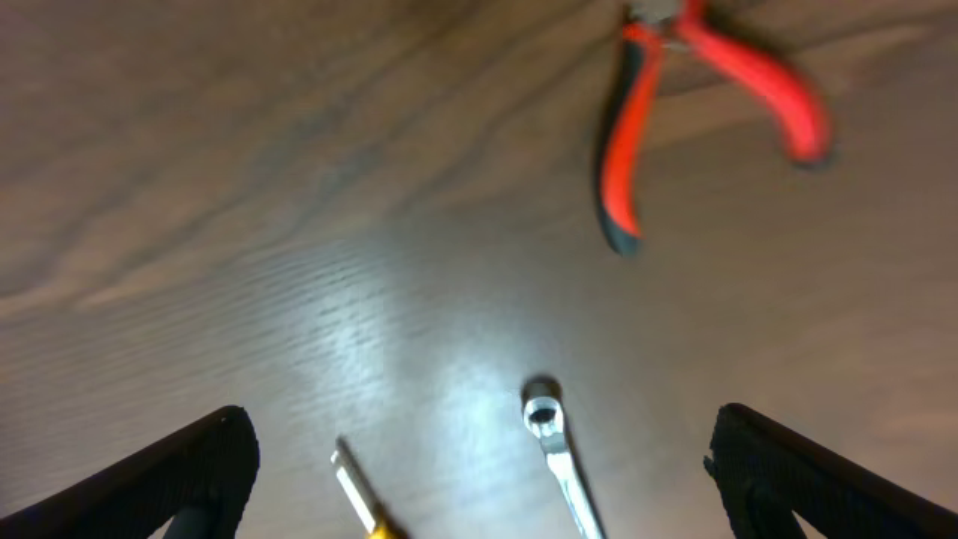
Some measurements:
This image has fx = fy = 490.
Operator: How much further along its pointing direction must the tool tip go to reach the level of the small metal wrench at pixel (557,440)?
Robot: around 0.103 meters
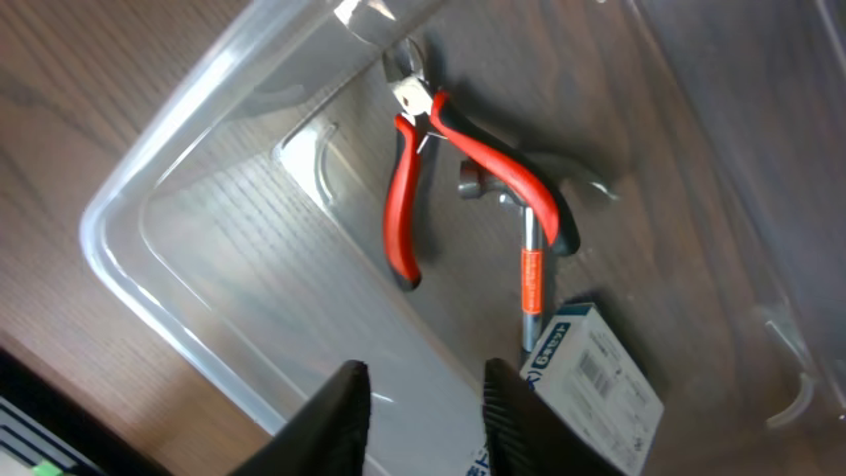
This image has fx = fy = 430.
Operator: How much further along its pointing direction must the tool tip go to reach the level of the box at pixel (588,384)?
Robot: around 0.076 meters
